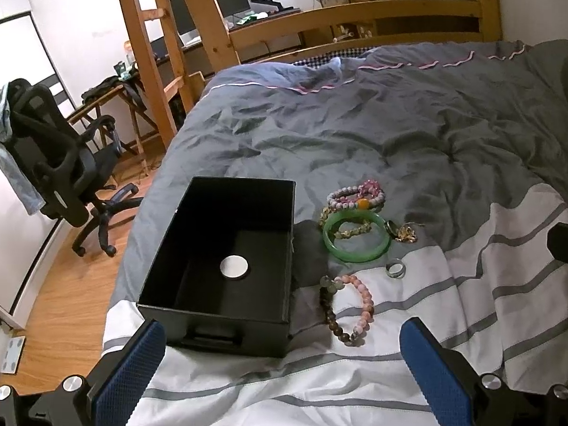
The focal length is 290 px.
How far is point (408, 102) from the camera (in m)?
0.465
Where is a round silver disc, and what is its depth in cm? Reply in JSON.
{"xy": [234, 266], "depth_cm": 30.9}
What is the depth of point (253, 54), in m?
1.816
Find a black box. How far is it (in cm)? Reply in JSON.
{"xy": [187, 277], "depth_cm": 29.1}
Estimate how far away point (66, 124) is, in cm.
100.4
